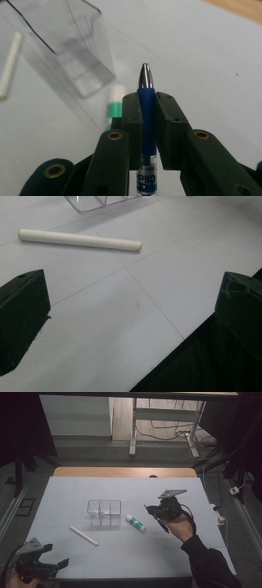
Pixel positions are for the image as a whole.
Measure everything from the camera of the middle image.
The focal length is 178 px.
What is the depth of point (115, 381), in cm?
15.8
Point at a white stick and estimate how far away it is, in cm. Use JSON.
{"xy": [78, 240], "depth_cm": 21.2}
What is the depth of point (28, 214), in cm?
22.4
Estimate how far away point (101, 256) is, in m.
0.22
